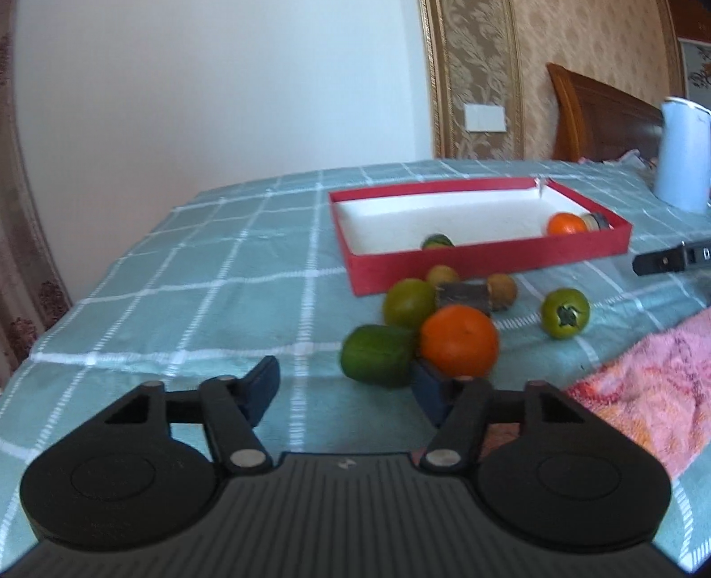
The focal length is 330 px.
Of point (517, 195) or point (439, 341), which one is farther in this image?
point (517, 195)

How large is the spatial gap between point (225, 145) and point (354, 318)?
0.78 meters

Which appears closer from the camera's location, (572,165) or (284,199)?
(284,199)

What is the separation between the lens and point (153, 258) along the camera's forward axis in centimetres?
37.5

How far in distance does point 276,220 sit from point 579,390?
1.322ft

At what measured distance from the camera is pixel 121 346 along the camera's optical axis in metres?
0.22

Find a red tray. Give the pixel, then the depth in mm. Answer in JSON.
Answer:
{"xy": [485, 259], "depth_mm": 251}

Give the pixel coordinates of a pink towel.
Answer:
(659, 391)

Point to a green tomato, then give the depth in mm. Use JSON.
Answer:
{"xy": [565, 312], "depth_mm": 177}

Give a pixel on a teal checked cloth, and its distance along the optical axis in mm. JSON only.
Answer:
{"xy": [198, 289], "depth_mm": 291}

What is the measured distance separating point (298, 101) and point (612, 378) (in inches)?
36.75

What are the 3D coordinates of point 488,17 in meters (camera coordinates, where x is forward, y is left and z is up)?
(0.764, -0.452, 0.894)

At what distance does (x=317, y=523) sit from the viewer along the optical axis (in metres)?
0.04

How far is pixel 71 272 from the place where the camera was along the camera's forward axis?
2.465 ft

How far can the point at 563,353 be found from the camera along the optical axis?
0.584 ft

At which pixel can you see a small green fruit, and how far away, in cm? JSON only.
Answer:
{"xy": [438, 241], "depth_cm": 26.2}

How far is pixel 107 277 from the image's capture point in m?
0.34

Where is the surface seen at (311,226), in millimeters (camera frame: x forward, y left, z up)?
(406, 54, 77)

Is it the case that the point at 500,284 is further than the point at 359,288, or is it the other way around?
the point at 359,288

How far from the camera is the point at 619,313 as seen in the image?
0.20 metres

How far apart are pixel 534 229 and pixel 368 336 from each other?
0.931 ft

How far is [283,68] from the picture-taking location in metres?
0.76

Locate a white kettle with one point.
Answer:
[684,154]
